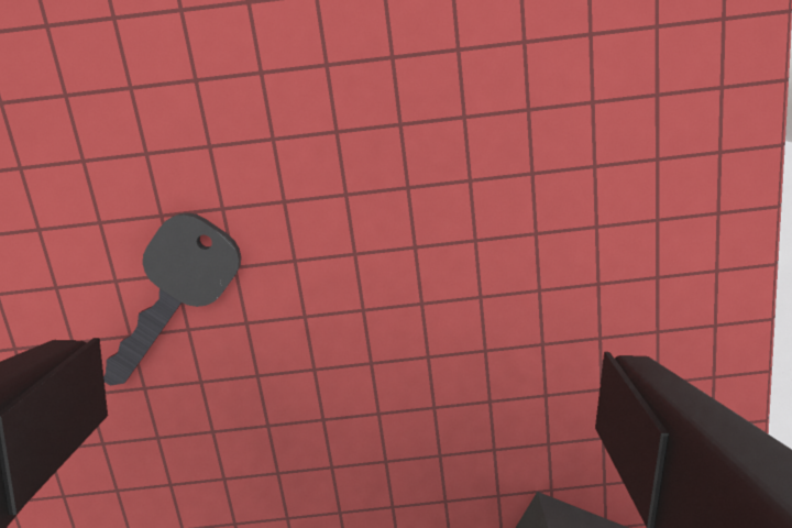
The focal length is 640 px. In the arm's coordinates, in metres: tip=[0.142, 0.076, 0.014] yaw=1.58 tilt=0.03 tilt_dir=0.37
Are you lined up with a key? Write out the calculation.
Key: at (176, 282)
Where the gripper would land: (371, 281)
Gap right in the image ~ -0.052 m
Gap up in the image ~ -0.002 m
Image right, in the arm's axes = (cos(yaw), sin(yaw)) = (cos(1.58), sin(1.58)) = (-0.009, 1.000)
Image up, in the arm's axes = (-sin(yaw), cos(yaw)) = (-1.000, -0.009)
Move = gap right * image right + gap up * image up = -0.052 * (-0.009, 1.000) + (-0.002) * (-1.000, -0.009) = (0.002, -0.052) m
Target = tip + move = (0.142, 0.076) + (0.002, -0.052) = (0.144, 0.024) m
Length of the move = sqrt(0.002**2 + (-0.052)**2) = 0.052 m
Lined up (within 0.02 m)? 0.052 >= 0.02, so no
